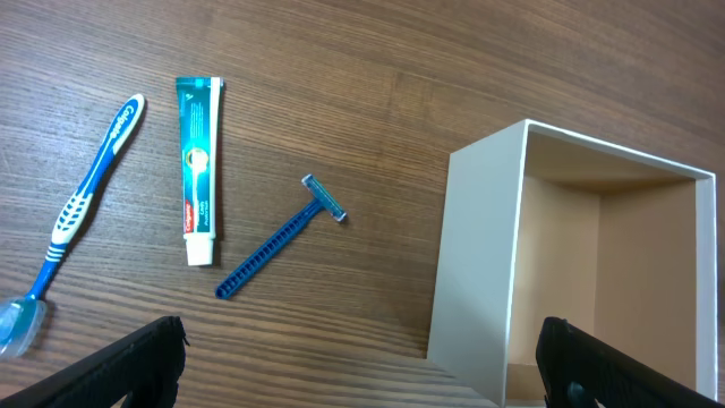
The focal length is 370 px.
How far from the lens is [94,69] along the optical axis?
26.6cm

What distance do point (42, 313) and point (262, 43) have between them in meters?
0.249

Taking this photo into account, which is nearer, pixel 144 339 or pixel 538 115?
pixel 144 339

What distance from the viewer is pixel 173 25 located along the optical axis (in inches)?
11.26

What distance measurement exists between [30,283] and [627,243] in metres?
0.487

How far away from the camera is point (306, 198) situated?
0.983 feet

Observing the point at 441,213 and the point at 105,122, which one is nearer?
the point at 105,122

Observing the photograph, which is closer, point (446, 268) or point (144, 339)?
point (144, 339)

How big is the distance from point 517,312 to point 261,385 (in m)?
0.233

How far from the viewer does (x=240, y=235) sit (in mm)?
282

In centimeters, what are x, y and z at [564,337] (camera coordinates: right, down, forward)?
(4.6, 3.0, 8.3)

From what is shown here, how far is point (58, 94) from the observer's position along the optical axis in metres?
0.258

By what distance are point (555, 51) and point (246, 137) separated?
0.338 metres

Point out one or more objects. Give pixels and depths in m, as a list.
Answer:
- teal toothpaste tube (199, 168): 0.263 m
- blue razor (283, 236): 0.285 m
- blue toothbrush (84, 194): 0.247 m

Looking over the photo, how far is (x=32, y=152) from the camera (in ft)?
0.819

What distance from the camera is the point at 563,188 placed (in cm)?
37.3

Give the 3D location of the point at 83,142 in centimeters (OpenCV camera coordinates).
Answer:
(-19.9, -4.5, 25.9)

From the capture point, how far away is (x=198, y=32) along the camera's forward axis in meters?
0.291
